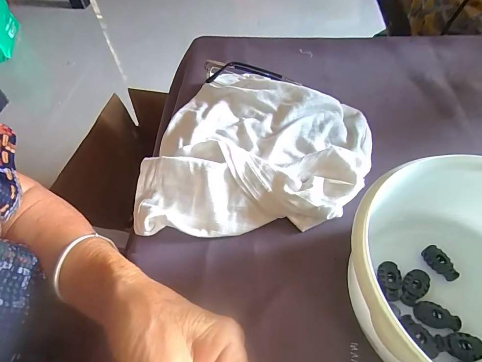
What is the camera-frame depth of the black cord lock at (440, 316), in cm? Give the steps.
Opposite edges: (413, 307), (461, 326)
Physical span across the line of sight ≈ 3.7 cm
Apparent span = √((461 - 413)² + (326 - 307)²) = 52 px
Focal length ≈ 290 px
Distance = focal length · physical span / apparent span = 290 · 3.7 / 52 = 20.6 cm
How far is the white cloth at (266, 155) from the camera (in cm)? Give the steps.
Opposite edges: (141, 162), (370, 160)
Physical span across the line of sight ≈ 23.8 cm
Apparent span = √((370 - 141)² + (162 - 160)²) = 229 px
Distance = focal length · physical span / apparent span = 290 · 23.8 / 229 = 30.1 cm
